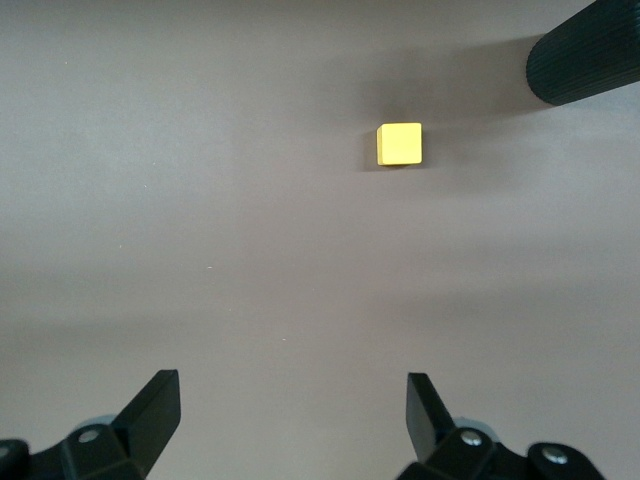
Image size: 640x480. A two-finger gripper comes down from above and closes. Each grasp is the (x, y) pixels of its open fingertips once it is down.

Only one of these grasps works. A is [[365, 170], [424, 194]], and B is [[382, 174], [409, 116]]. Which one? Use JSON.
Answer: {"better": "B", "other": "slips"}

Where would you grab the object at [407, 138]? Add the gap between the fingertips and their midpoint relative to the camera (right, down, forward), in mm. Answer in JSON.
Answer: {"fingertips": [[370, 146], [422, 145]], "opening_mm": 69, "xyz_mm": [98, -126, 509]}

